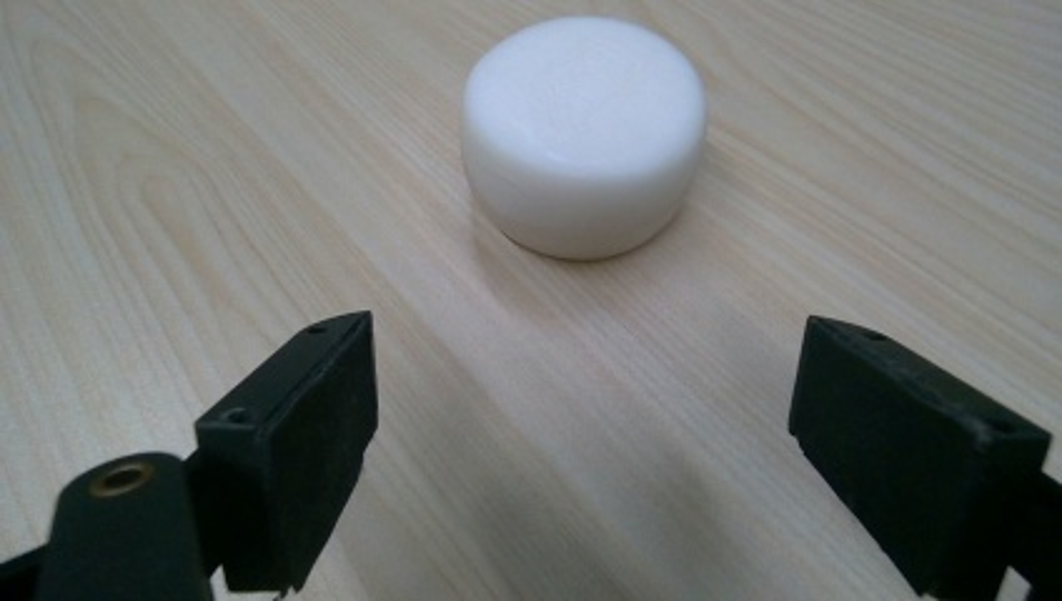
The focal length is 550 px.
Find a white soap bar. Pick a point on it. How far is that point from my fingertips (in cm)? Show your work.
Where the fingertips would meet: pixel (573, 331), depth ≈ 11.2 cm
White soap bar: pixel (584, 93), depth ≈ 13.8 cm
Forward = object depth - fingertip depth = 13.8 - 11.2 = 2.6 cm
Right of the fingertips ≈ 0.5 cm
Down from the fingertips ≈ -5.9 cm
Straight-line distance = sqrt(forward^2 + right^2 + down^2) = sqrt(2.6^2 + 0.5^2 + (-5.9)^2) = 6.5 cm
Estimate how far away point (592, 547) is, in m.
0.12
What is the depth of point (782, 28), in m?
0.20
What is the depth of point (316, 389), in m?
0.07
